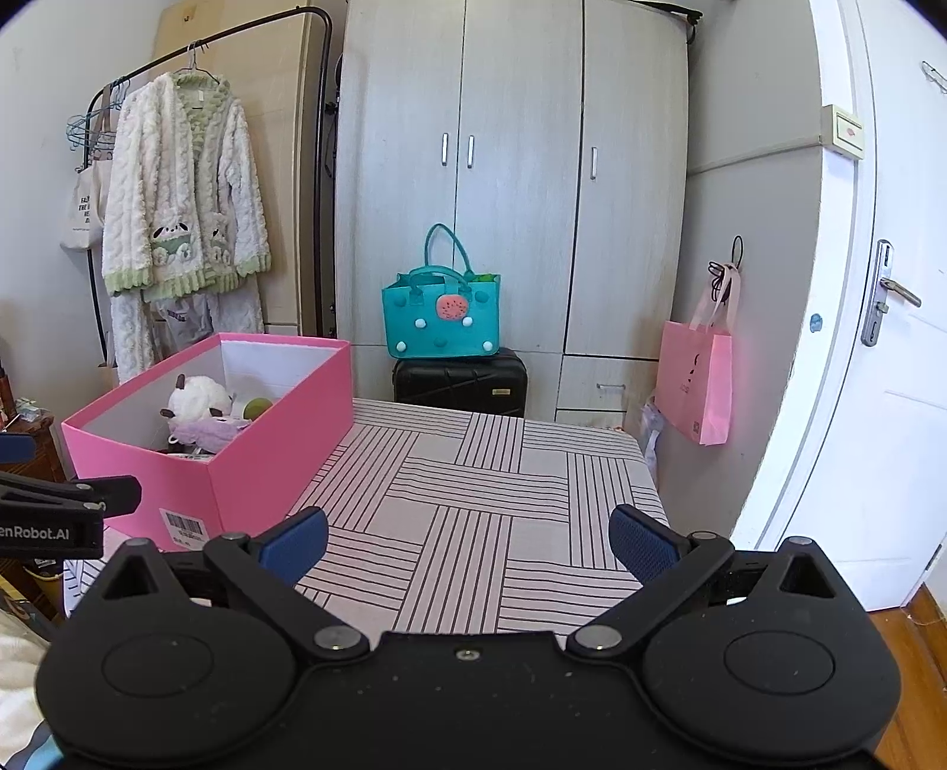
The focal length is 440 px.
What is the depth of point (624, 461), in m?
0.51
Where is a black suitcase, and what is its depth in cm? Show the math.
Position in the image: (478, 383)
Endpoints: (393, 370), (527, 383)
Apparent size = sqrt((527 - 393)^2 + (383 - 370)^2) = 135 px
Physical size: about 35.2 cm
Depth = focal length * physical size / apparent size = 440 * 35.2 / 135 = 114.7 cm
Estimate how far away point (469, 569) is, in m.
0.34
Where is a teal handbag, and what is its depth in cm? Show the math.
Position in the image: (438, 311)
Endpoints: (381, 292), (499, 288)
Apparent size = sqrt((499 - 381)^2 + (292 - 288)^2) = 118 px
Physical size: about 29.7 cm
Depth = focal length * physical size / apparent size = 440 * 29.7 / 118 = 110.7 cm
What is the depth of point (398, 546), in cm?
36.1
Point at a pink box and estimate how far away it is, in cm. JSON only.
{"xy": [251, 485], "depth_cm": 31.6}
